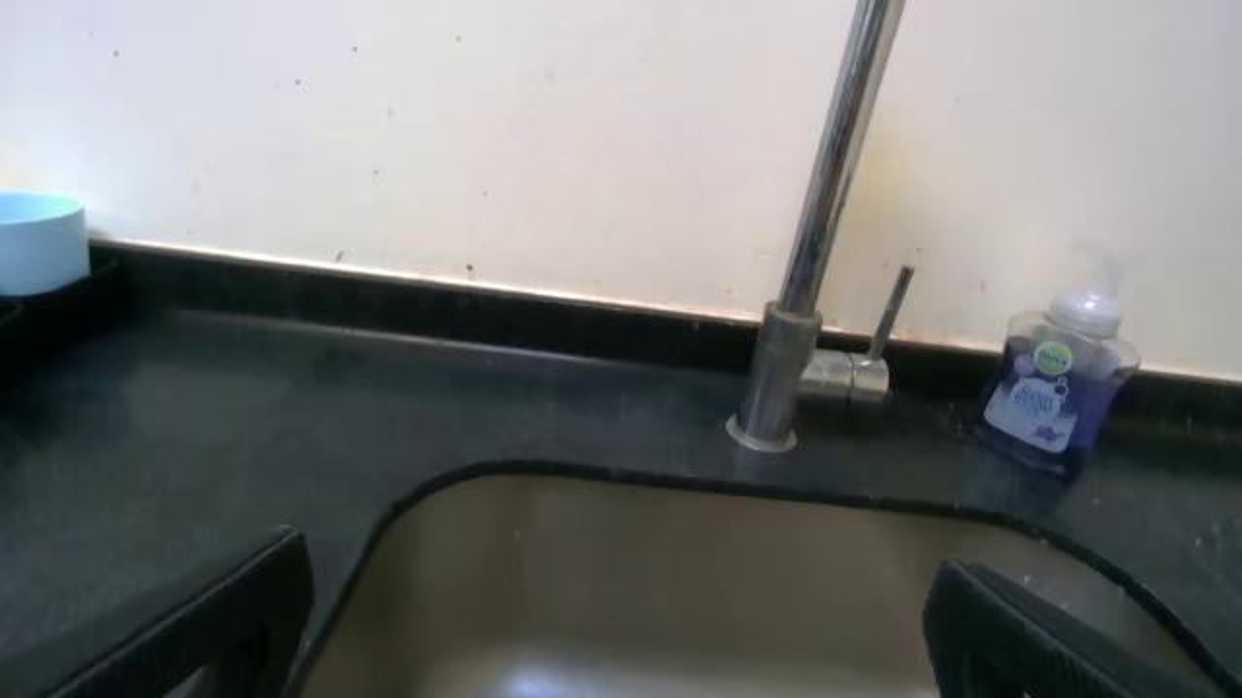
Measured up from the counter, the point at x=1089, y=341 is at 0.09 m.
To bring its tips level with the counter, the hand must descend 0.17 m.
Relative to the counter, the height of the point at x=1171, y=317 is 0.08 m.
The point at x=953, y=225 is 0.13 m above the counter.
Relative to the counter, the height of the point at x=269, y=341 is 0.00 m.
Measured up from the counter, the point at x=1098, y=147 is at 0.20 m.
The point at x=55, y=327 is 0.02 m above the counter.
